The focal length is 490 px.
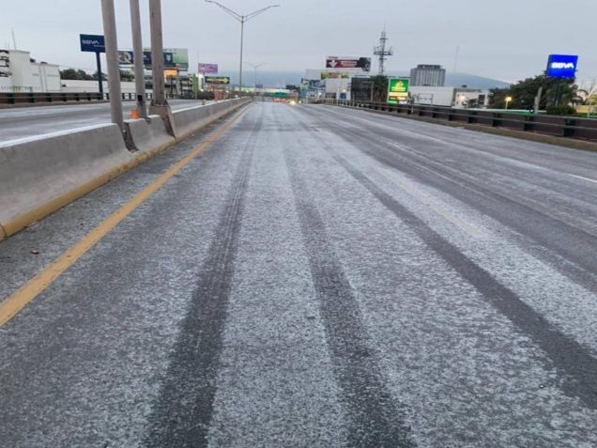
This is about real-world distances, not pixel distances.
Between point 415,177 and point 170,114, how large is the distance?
25.9 ft

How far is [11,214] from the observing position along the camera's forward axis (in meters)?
5.22

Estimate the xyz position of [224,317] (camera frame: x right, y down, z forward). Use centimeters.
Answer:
(-49, 62, 330)

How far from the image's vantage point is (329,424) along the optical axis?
7.44 ft

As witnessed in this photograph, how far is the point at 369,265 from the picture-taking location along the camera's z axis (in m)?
4.34

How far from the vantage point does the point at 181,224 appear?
5.58 meters

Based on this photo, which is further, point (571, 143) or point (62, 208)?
point (571, 143)

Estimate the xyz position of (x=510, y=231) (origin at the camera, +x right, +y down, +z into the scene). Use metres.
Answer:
(2.42, 0.09, 5.47)

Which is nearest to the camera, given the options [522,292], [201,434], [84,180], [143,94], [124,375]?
[201,434]

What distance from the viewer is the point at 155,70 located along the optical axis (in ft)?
46.6

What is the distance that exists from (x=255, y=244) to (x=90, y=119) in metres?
20.7

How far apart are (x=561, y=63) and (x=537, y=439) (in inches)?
2815

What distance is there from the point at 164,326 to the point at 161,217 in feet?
9.41

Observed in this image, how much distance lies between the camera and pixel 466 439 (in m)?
2.16

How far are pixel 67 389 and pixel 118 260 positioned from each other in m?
1.94

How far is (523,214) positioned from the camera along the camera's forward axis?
630cm

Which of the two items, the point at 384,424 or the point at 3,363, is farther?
the point at 3,363

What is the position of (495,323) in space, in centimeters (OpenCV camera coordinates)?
(133, 67, 322)

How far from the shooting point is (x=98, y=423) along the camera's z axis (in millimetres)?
2303

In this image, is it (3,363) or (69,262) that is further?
(69,262)

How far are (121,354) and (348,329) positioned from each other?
1.36 meters

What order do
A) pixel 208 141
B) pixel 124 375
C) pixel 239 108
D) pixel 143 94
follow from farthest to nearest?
1. pixel 239 108
2. pixel 208 141
3. pixel 143 94
4. pixel 124 375

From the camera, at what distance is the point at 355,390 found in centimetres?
252
